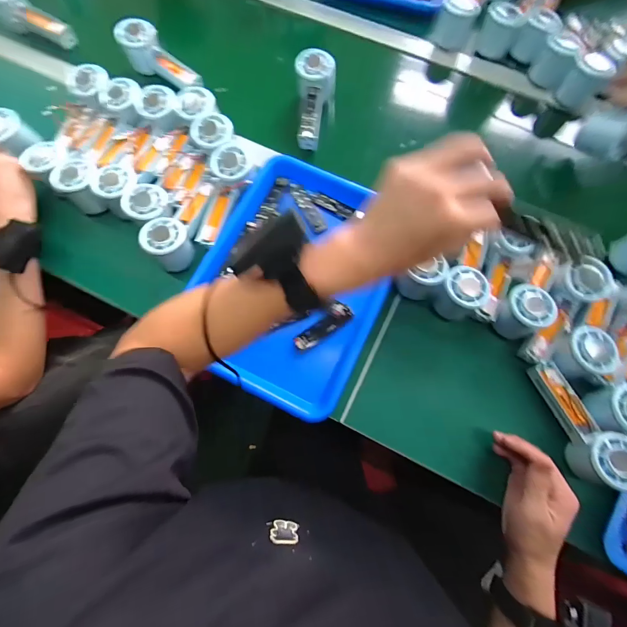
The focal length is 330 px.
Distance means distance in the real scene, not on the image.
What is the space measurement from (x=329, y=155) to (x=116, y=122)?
0.503 m

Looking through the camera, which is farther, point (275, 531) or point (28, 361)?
point (28, 361)

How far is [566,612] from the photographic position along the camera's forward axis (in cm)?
33.1

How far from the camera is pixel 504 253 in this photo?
17.73 inches

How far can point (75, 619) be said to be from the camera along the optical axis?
0.158 meters

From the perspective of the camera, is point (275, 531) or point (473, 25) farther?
point (473, 25)

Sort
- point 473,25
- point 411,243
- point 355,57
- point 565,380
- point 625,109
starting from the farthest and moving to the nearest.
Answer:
point 355,57 > point 473,25 > point 625,109 > point 565,380 > point 411,243

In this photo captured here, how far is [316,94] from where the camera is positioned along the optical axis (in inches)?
21.37

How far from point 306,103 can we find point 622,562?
0.737 metres

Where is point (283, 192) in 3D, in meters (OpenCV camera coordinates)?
(-0.047, -0.192, 0.530)

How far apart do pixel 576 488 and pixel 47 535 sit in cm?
51.2

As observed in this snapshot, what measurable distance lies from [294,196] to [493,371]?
0.392 m

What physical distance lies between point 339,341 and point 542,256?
0.999ft

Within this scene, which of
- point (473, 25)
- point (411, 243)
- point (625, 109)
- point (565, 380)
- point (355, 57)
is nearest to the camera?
point (411, 243)

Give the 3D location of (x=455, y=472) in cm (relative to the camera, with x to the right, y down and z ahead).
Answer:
(19.5, 21.6, 45.2)

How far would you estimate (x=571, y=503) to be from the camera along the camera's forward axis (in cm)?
34.4

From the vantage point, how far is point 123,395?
0.263m

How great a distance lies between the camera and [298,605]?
0.207m

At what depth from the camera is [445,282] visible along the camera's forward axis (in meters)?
0.425

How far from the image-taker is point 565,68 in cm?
53.9

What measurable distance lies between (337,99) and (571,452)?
2.776 feet

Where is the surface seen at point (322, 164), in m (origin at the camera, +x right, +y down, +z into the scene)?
(0.027, -0.398, 0.889)

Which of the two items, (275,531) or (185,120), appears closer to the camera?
(275,531)
